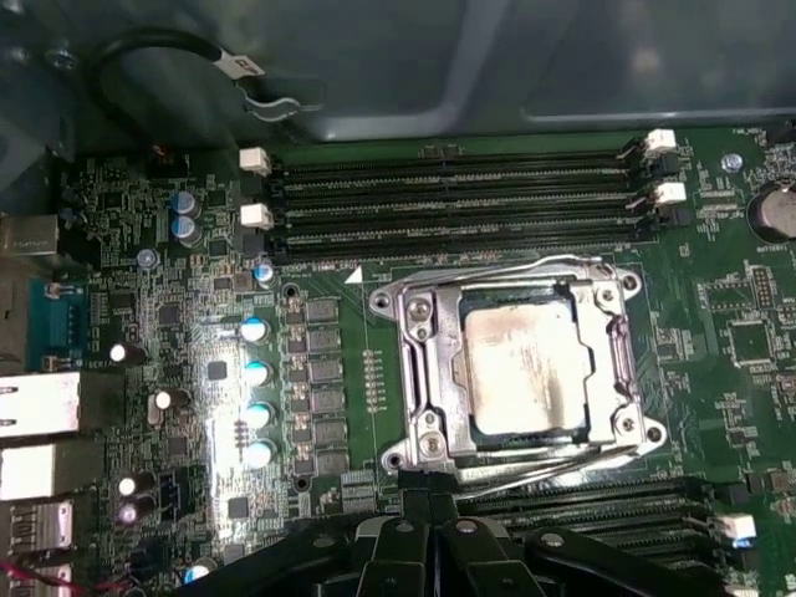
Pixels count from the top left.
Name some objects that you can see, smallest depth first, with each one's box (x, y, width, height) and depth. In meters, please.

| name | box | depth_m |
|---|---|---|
| black cable | [83, 27, 140, 128] | 0.126 |
| cylindrical capacitor | [118, 495, 39, 31] | 0.151 |
| cylindrical capacitor | [118, 471, 39, 26] | 0.157 |
| cylindrical capacitor | [154, 388, 36, 22] | 0.159 |
| cylindrical capacitor | [244, 440, 32, 29] | 0.161 |
| cylindrical capacitor | [109, 342, 39, 24] | 0.163 |
| cylindrical capacitor | [243, 403, 32, 26] | 0.163 |
| cylindrical capacitor | [243, 361, 28, 26] | 0.165 |
| cylindrical capacitor | [240, 316, 30, 27] | 0.168 |
| cylindrical capacitor | [254, 260, 22, 29] | 0.171 |
| cylindrical capacitor | [172, 215, 31, 33] | 0.172 |
| green motherboard | [61, 128, 735, 468] | 0.172 |
| black RAM slot | [459, 478, 244, 38] | 0.173 |
| cylindrical capacitor | [170, 190, 31, 29] | 0.174 |
| black RAM slot | [286, 174, 345, 35] | 0.183 |
| black RAM slot | [282, 150, 342, 30] | 0.184 |
| black RAM slot | [287, 204, 341, 32] | 0.184 |
| black RAM slot | [289, 184, 347, 26] | 0.189 |
| black RAM slot | [277, 223, 360, 39] | 0.190 |

